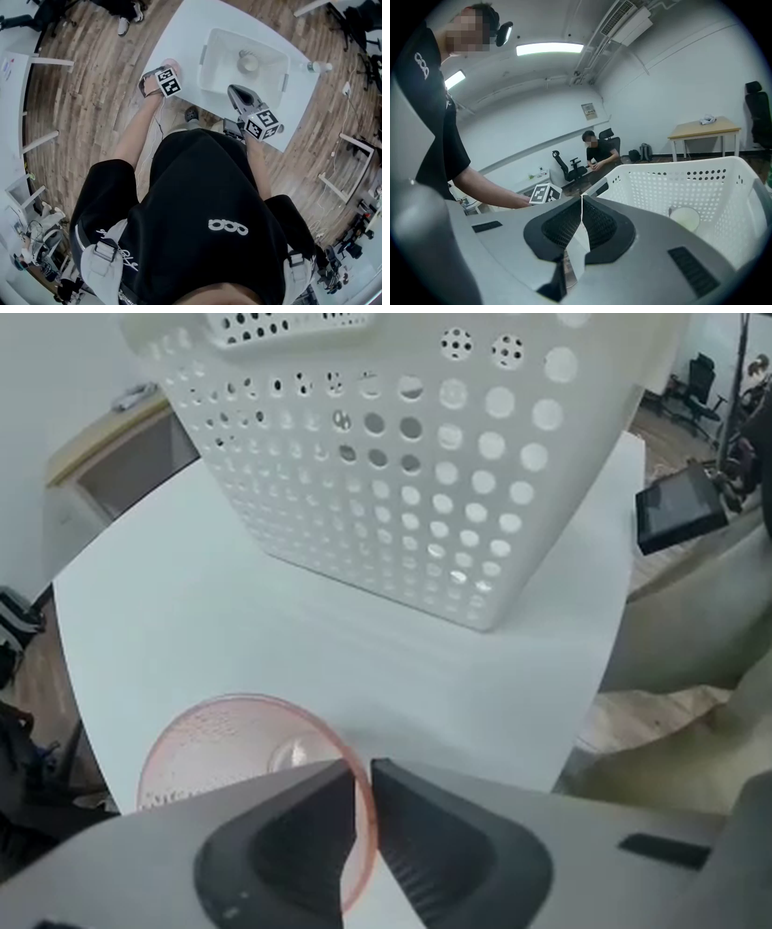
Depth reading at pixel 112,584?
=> Roughly 26 cm.
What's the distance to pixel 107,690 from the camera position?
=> Its depth is about 20 cm.
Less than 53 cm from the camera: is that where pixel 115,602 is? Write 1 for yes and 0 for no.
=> 1
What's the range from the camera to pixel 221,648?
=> Pixel 221,648 sits about 23 cm away.
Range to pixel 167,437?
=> Pixel 167,437 sits about 150 cm away.
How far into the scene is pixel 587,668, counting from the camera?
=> Depth: 22 cm.
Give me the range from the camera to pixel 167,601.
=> Maybe 25 cm.
